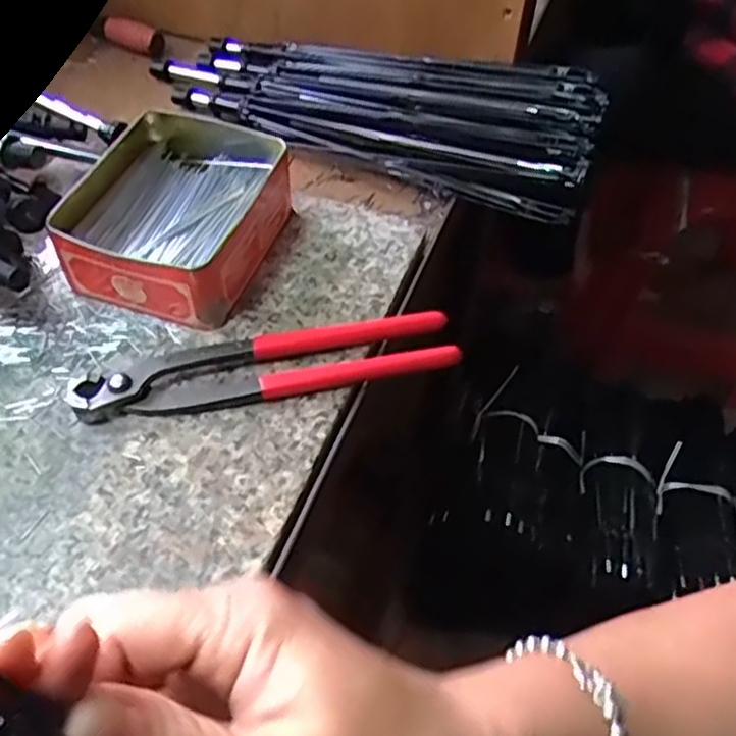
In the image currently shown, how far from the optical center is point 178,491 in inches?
13.90

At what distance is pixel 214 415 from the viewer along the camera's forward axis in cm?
37.9

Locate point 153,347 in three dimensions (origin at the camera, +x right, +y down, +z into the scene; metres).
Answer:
(-0.117, -0.011, 0.407)

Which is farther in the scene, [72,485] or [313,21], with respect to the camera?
[313,21]

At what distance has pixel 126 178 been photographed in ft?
1.477

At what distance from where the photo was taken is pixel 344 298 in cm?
43.1

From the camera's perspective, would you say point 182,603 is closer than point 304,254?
Yes

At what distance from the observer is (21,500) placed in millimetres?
348

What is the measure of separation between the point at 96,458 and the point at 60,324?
92mm

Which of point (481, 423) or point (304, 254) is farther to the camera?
point (481, 423)

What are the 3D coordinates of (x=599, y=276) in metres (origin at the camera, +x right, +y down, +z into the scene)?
(0.401, -0.158, 1.287)

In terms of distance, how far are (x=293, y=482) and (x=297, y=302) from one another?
11.7cm

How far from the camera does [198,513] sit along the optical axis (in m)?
0.346

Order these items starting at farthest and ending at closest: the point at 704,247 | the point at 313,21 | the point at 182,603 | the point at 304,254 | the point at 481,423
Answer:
the point at 704,247 → the point at 481,423 → the point at 313,21 → the point at 304,254 → the point at 182,603

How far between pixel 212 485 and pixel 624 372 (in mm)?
1181

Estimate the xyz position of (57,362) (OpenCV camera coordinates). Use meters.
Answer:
(-0.165, -0.003, 0.397)

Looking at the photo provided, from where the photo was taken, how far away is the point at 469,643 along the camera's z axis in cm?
105.4

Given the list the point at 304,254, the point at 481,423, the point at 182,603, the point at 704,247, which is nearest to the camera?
the point at 182,603

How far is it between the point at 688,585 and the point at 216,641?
0.909 m

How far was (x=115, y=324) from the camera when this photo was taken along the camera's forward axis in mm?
415

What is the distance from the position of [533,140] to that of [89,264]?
276mm

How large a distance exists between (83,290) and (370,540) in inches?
28.28

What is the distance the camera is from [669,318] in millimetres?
1303
